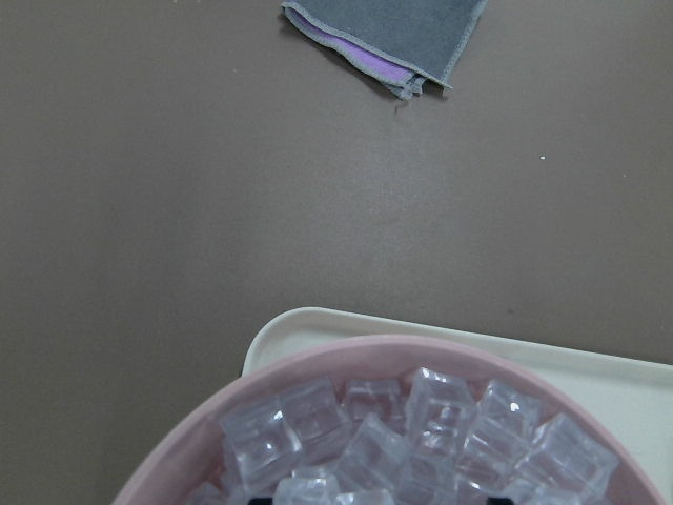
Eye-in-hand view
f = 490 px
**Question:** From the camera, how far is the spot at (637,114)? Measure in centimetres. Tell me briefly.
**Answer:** Estimated at 37.8cm.

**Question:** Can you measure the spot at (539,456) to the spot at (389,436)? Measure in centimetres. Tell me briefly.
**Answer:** 5.5cm or so.

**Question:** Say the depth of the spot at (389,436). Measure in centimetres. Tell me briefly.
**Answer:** About 18.4cm from the camera.

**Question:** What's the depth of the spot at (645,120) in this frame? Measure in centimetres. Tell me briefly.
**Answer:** Its depth is about 37.6cm.

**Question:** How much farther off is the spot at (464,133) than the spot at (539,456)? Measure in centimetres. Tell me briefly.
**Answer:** My estimate is 16.6cm.

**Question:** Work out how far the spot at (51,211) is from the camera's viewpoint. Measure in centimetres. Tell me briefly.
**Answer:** 27.7cm.

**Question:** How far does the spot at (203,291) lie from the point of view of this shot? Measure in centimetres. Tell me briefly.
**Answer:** Around 27.1cm.

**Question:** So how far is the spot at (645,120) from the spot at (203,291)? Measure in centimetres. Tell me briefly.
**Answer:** Around 35.3cm, point to point.

